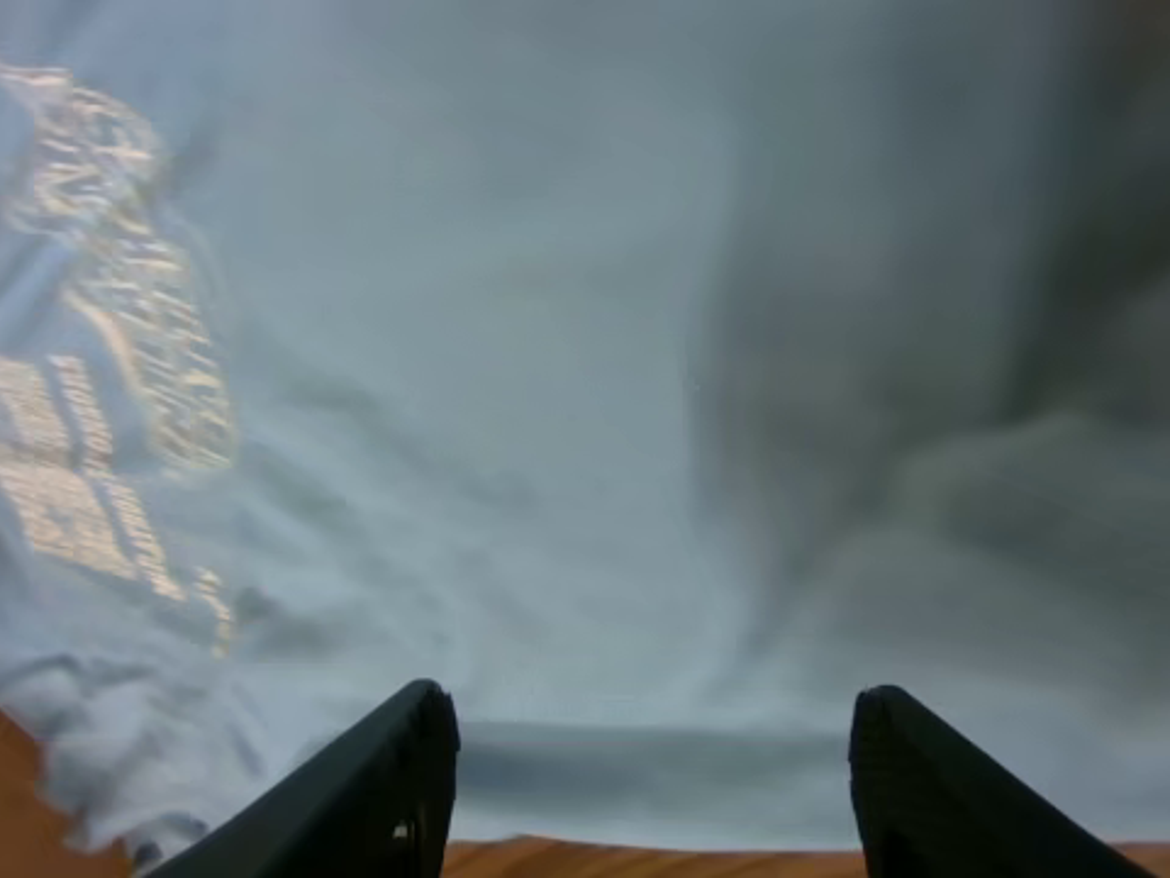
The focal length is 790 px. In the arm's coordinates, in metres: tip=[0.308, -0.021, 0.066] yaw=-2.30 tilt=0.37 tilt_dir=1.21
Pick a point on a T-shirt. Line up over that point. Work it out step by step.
T-shirt: pixel (671, 367)
Where the gripper would land: (783, 422)
Error right in the image ≈ -0.024 m
Error up in the image ≈ 0.008 m
Image right, in the arm's axes = (cos(yaw), sin(yaw)) = (cos(-2.30), sin(-2.30)) = (-0.666, -0.746)
Image up, in the arm's axes = (-sin(yaw), cos(yaw)) = (0.746, -0.666)
Move = error right × image right + error up × image up = -0.024 × (-0.666, -0.746) + 0.008 × (0.746, -0.666) = (0.022, 0.013) m
Goal = tip + move = (0.308, -0.021) + (0.022, 0.013) = (0.330, -0.008) m
Distance to move = √(0.022² + 0.013²) = 0.026 m
Already lined up (within 0.02 m)? 0.026 ≥ 0.02, so no
